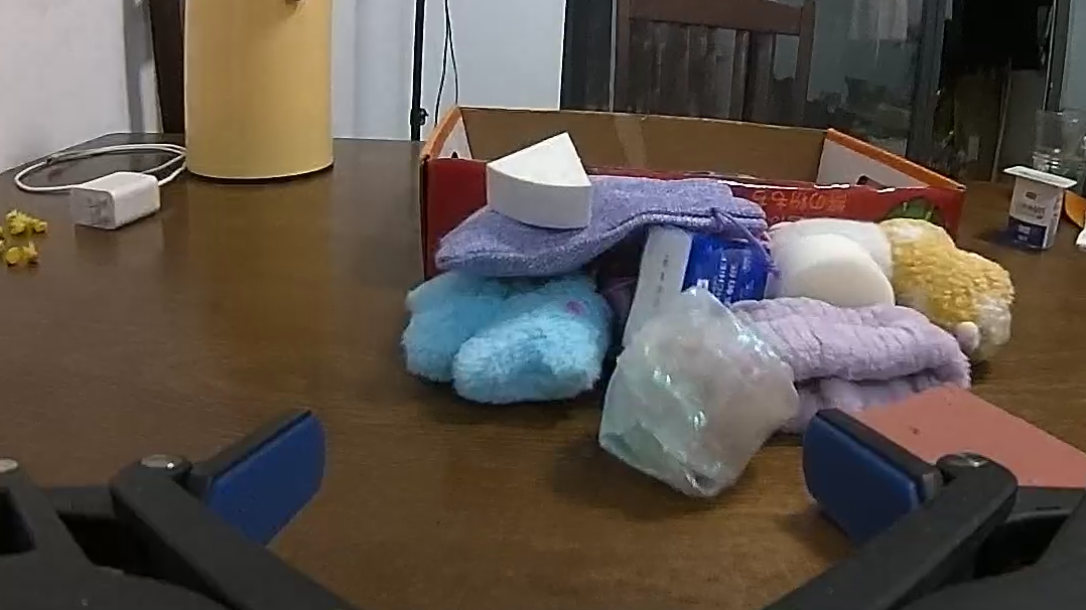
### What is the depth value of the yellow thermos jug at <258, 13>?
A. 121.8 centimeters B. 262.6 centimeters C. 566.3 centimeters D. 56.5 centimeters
D. 56.5 centimeters

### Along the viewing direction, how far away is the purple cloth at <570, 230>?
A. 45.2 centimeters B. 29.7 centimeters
B. 29.7 centimeters

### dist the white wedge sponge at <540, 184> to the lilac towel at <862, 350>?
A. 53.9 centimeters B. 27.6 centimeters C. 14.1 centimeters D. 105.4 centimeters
C. 14.1 centimeters

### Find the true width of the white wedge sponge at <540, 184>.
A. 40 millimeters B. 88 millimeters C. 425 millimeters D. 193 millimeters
A. 40 millimeters

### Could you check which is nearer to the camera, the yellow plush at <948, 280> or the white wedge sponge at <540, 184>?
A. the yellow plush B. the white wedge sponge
B. the white wedge sponge

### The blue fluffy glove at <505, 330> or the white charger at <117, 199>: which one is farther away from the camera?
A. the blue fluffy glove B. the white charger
B. the white charger

